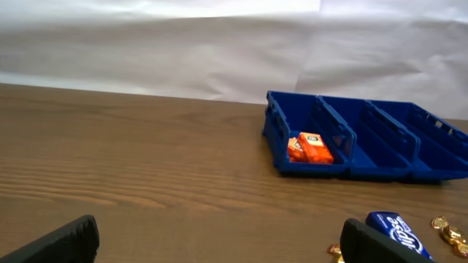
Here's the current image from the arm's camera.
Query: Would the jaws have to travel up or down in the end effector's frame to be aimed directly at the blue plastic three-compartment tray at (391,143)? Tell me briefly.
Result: Move the gripper down.
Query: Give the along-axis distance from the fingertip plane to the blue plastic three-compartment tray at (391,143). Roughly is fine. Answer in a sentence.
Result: The gripper's remaining advance to be level with the blue plastic three-compartment tray at (391,143) is 12 inches.
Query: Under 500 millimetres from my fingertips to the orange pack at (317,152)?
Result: Yes
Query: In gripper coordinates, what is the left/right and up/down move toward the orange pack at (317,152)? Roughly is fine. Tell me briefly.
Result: Move 5 inches to the right and 4 inches down.
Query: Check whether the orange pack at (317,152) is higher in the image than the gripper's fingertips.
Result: Yes.
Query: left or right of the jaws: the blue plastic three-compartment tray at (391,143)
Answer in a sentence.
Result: Measured against the claw, the blue plastic three-compartment tray at (391,143) lies right.
